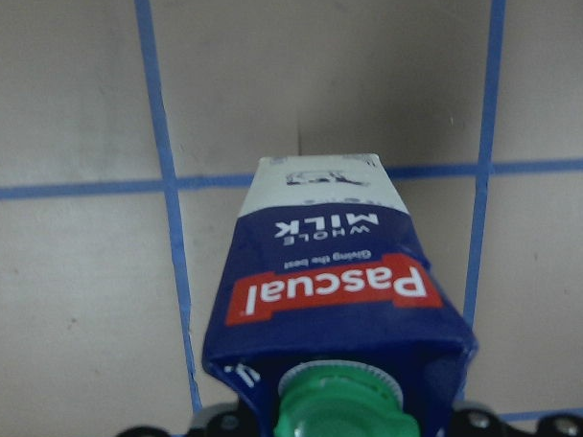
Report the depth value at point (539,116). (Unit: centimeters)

32.4

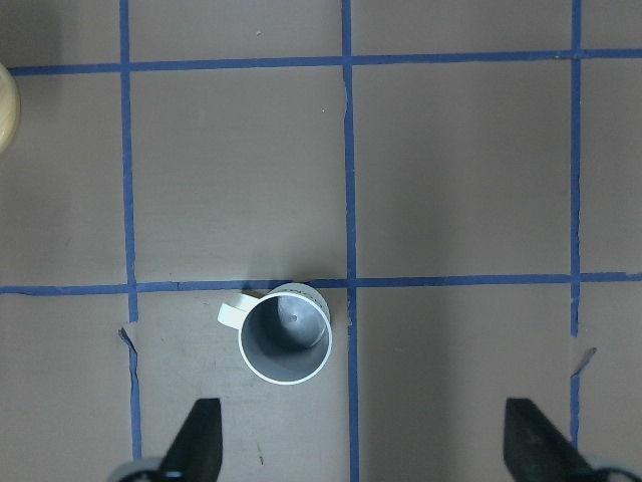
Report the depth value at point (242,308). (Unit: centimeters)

49.8

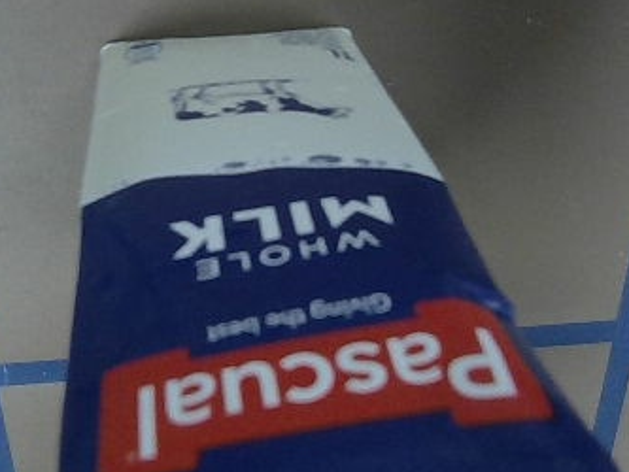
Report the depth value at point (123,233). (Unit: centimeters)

14.3

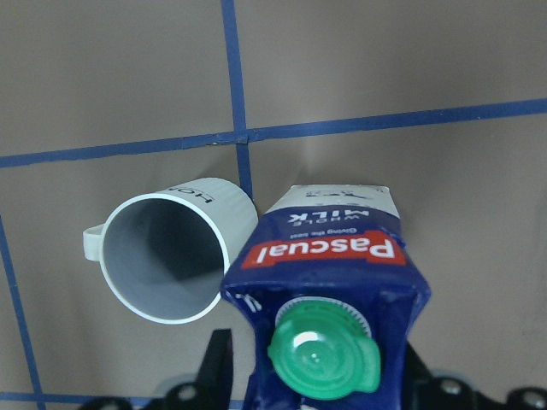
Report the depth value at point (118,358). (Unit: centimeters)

37.5

